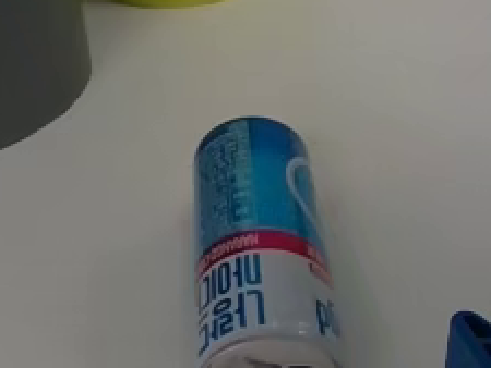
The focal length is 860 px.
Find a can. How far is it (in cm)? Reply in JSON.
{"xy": [267, 327], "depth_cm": 28.1}
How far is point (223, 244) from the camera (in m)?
0.32
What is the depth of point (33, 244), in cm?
42.5
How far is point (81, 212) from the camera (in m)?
0.44
